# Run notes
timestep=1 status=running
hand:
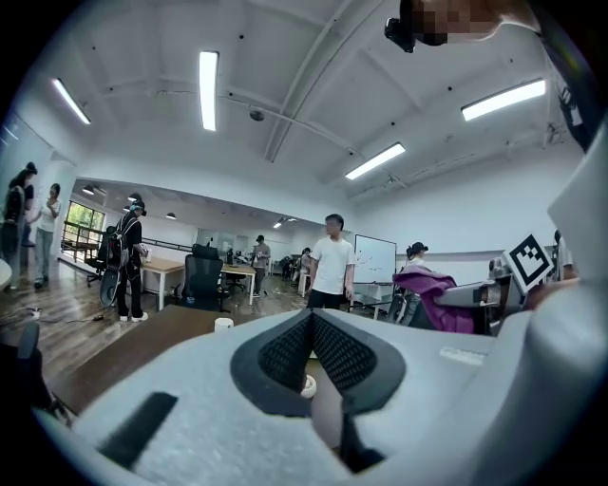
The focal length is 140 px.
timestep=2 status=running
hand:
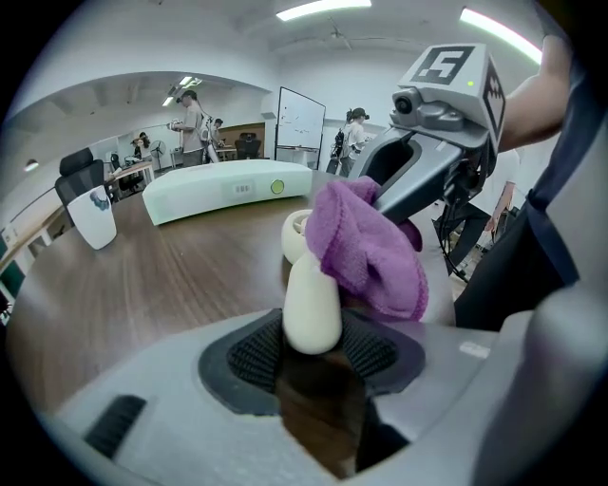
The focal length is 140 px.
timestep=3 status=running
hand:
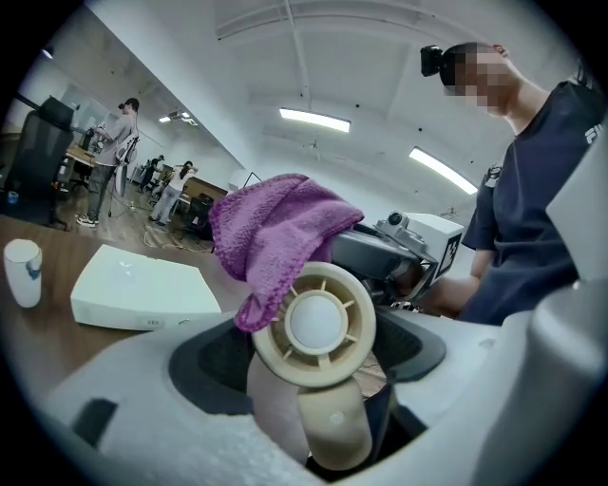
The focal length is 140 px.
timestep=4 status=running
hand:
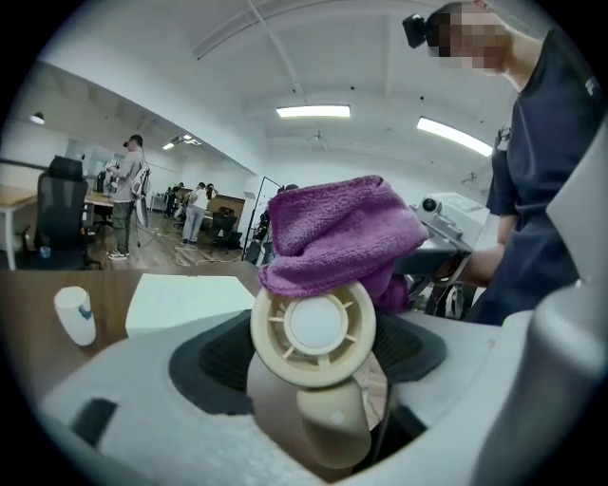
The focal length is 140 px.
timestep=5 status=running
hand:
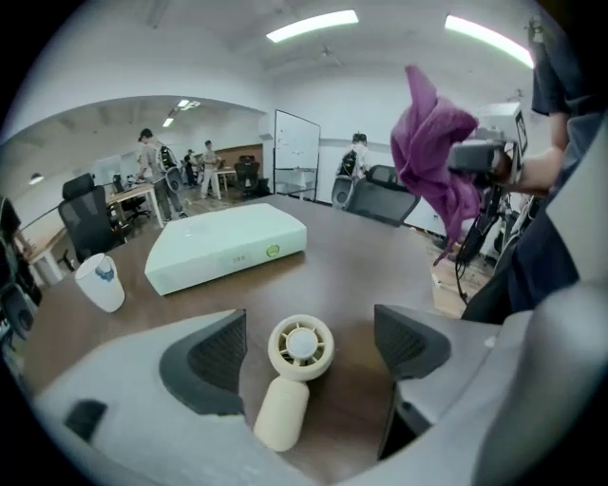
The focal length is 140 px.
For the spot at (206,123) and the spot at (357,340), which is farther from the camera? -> That would be the spot at (206,123).
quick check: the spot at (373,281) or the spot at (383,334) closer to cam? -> I'd say the spot at (383,334).
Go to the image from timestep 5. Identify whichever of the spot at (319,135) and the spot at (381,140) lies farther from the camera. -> The spot at (319,135) is further.
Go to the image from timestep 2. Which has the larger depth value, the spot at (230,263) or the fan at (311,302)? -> It's the spot at (230,263).
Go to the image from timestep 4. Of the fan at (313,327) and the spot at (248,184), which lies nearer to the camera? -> The fan at (313,327) is nearer.
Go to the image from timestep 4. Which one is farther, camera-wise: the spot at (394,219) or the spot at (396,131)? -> The spot at (396,131) is farther.
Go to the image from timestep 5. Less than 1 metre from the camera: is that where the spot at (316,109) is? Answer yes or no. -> No
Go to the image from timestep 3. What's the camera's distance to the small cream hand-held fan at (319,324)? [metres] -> I'd say 0.09 metres.
